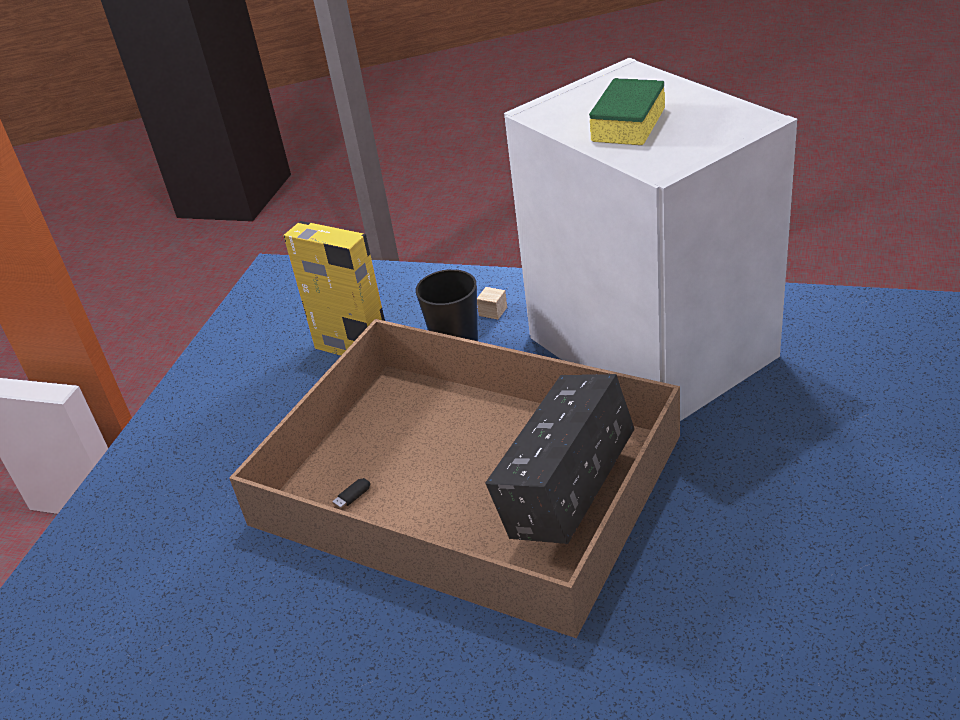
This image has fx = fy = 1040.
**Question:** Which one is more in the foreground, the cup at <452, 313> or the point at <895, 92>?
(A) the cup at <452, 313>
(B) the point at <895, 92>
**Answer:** A

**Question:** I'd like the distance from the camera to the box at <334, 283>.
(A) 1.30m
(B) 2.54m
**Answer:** A

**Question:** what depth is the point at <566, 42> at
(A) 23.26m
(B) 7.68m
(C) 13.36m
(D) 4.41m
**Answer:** D

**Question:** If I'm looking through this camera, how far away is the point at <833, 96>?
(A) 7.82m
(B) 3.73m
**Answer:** B

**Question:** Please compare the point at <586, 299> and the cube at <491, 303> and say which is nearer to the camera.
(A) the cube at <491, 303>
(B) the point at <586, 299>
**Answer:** B

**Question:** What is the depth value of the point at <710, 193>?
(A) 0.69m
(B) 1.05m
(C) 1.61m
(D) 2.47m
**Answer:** B

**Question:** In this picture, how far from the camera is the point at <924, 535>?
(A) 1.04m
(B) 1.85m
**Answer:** A

